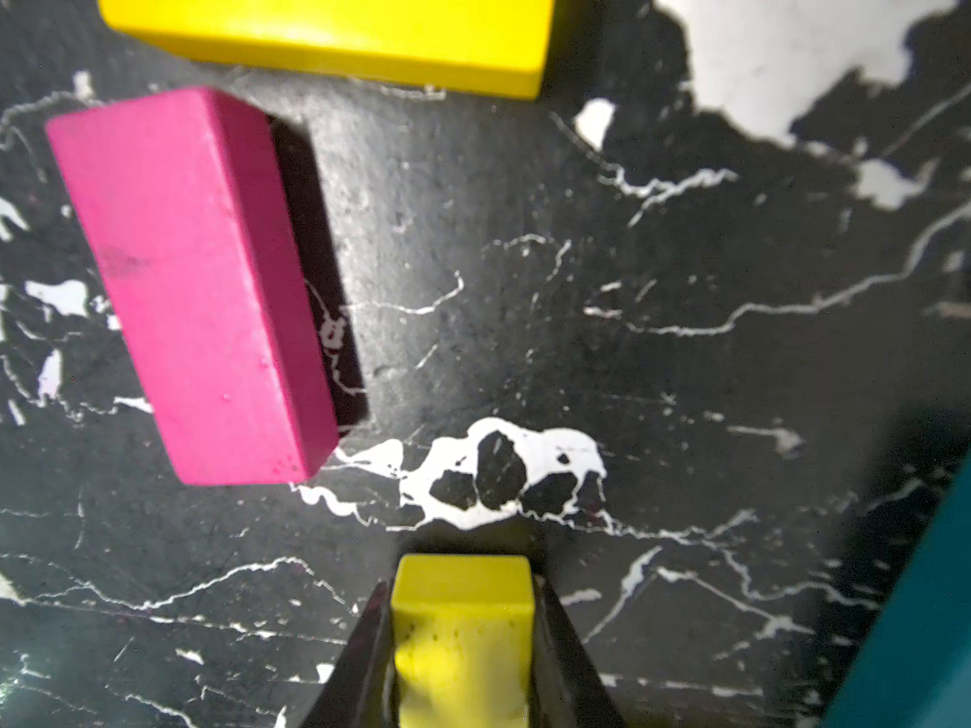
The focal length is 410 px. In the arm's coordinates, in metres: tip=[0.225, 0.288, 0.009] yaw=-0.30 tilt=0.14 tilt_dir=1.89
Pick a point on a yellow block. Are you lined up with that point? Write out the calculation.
Yellow block: pixel (462, 605)
Where the gripper would land: (472, 601)
Gap right in the picture ≈ -0.001 m
Gap up in the picture ≈ 0.013 m
Picture right, in the arm's axes = (cos(yaw), sin(yaw)) = (cos(-0.30), sin(-0.30)) = (0.955, -0.296)
Picture up, in the arm's axes = (-sin(yaw), cos(yaw)) = (0.296, 0.955)
Move = gap right * picture right + gap up * picture up = -0.001 * (0.955, -0.296) + 0.013 * (0.296, 0.955) = (0.003, 0.013) m
Target = tip + move = (0.225, 0.288) + (0.003, 0.013) = (0.228, 0.301) m
Length of the move = sqrt(0.003^2 + 0.013^2) = 0.013 m
Lined up (within 0.02 m)? 0.013 < 0.02, so yes
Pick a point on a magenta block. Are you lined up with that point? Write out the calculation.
Magenta block: pixel (193, 284)
Where the gripper would land: (472, 601)
Gap right in the picture ≈ -0.044 m
Gap up in the picture ≈ 0.069 m
Picture right, in the arm's axes = (cos(yaw), sin(yaw)) = (cos(-0.30), sin(-0.30)) = (0.955, -0.296)
Picture up, in the arm's axes = (-sin(yaw), cos(yaw)) = (0.296, 0.955)
Move = gap right * picture right + gap up * picture up = -0.044 * (0.955, -0.296) + 0.069 * (0.296, 0.955) = (-0.022, 0.079) m
Target = tip + move = (0.225, 0.288) + (-0.022, 0.079) = (0.203, 0.367) m
Length of the move = sqrt((-0.022)^2 + 0.079^2) = 0.082 m
Lined up (within 0.02 m)? 0.082 >= 0.02, so no
